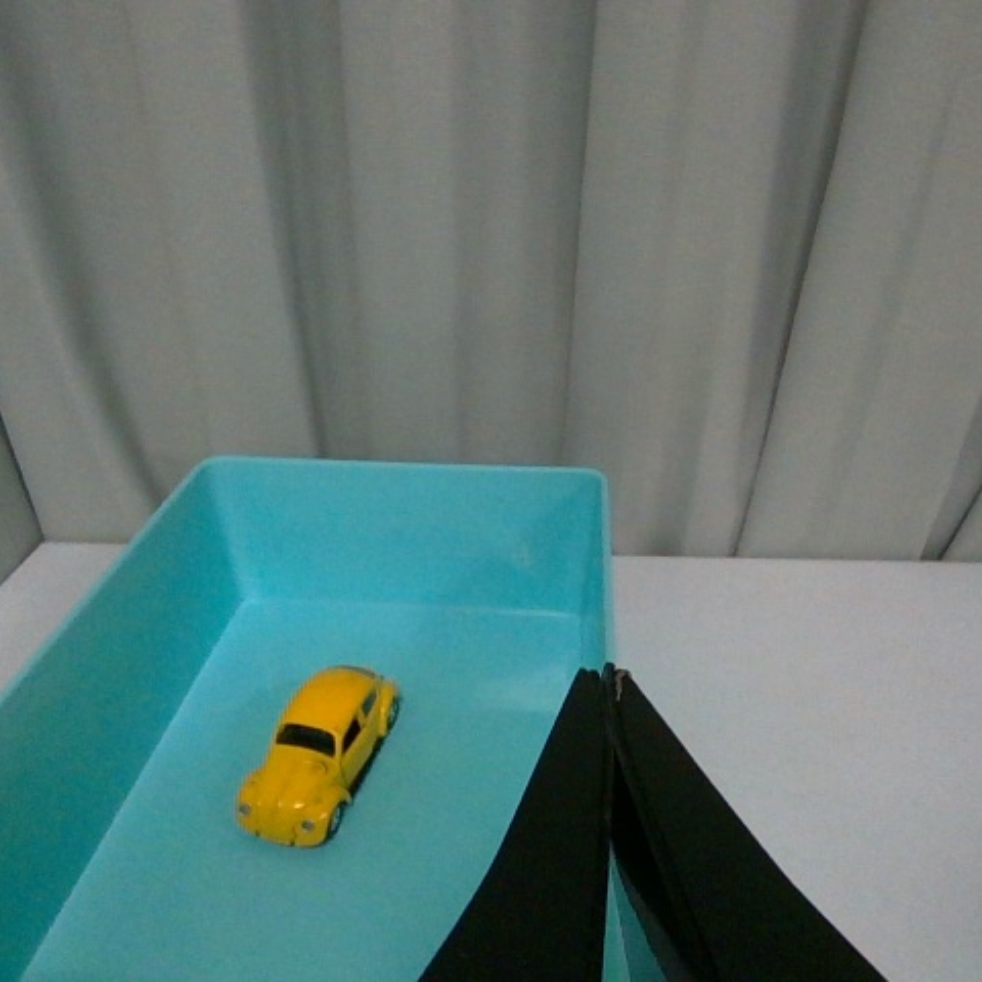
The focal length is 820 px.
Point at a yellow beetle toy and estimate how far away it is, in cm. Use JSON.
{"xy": [320, 755], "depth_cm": 37.8}
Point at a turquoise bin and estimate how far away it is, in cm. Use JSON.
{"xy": [168, 678], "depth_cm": 44.1}
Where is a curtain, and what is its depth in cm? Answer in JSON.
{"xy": [678, 269], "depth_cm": 45.6}
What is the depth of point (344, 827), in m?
0.385
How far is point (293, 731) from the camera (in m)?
0.384
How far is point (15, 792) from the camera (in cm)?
32.3
